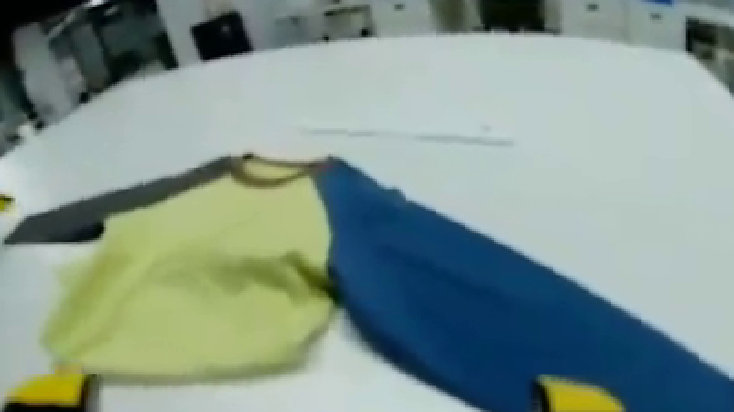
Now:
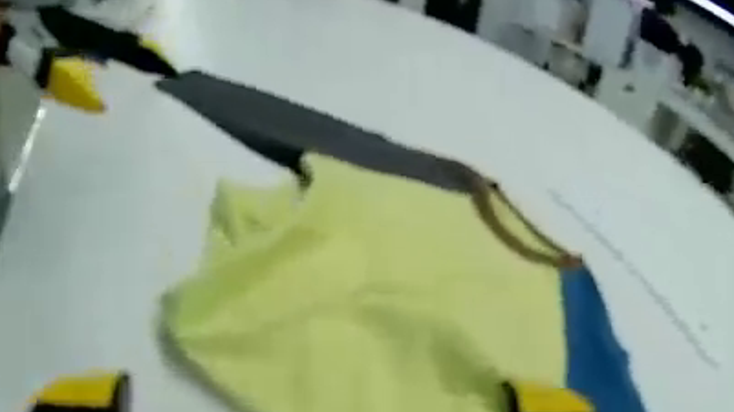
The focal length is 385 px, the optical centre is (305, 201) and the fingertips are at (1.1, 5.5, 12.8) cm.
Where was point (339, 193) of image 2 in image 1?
[131, 228]
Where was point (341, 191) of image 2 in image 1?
[132, 227]
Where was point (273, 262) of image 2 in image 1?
[98, 286]
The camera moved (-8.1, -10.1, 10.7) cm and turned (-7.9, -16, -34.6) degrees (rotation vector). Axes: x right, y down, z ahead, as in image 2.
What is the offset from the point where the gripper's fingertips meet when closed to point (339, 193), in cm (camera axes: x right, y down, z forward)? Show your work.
Match in image 1: (131, 228)
Lens distortion: too large to triangulate
Estimated depth ≈ 32.4 cm
Right of the camera = (x − centre x) × depth / focal length = (339 − 305) × 32.4 / 385 = 2.9 cm
Down from the camera = (y − centre y) × depth / focal length = (193 − 201) × 32.4 / 385 = -0.7 cm
From the fingertips = (right, down, depth) − fingertips = (2.9, -0.7, 32.4) − (1.1, 5.5, 12.8) = (1.8, -6.2, 19.6) cm
Would the fingertips close on that exact spot? no
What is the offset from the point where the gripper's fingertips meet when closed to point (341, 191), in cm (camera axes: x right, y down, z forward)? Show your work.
Match in image 1: (132, 227)
Lens distortion: too large to triangulate
Estimated depth ≈ 33.0 cm
Right of the camera = (x − centre x) × depth / focal length = (341 − 305) × 33.0 / 385 = 3.1 cm
Down from the camera = (y − centre y) × depth / focal length = (191 − 201) × 33.0 / 385 = -0.9 cm
From the fingertips = (right, down, depth) − fingertips = (3.1, -0.9, 33.0) − (1.1, 5.5, 12.8) = (2.0, -6.4, 20.2) cm
Would the fingertips close on that exact spot? no
